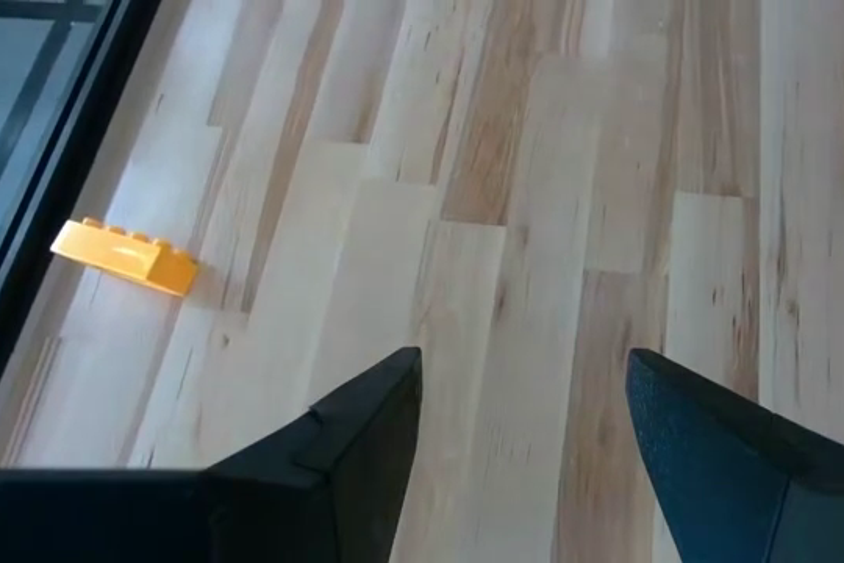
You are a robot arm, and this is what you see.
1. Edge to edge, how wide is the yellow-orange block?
0.9 in
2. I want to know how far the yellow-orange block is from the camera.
10.4 in
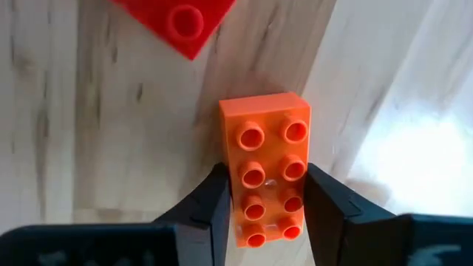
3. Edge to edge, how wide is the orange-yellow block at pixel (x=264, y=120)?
1.1 in
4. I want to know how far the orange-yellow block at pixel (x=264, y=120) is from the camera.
3.4 in
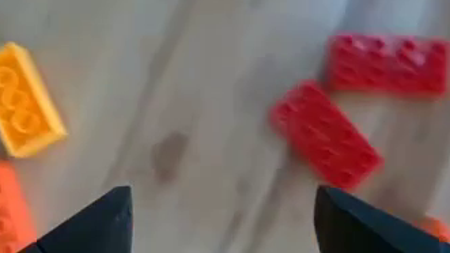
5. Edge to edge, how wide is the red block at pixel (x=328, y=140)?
1.3 in
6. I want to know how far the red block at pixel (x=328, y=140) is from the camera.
9.7 in
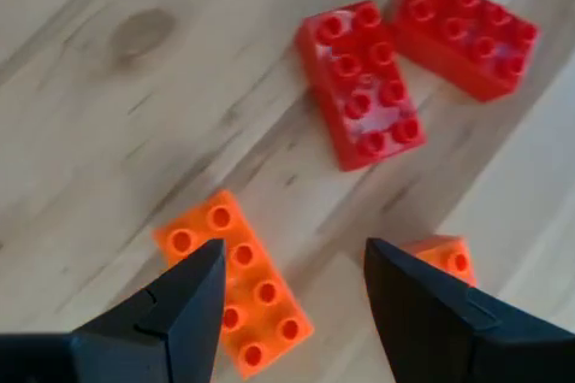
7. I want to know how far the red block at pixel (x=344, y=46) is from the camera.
6.1 in
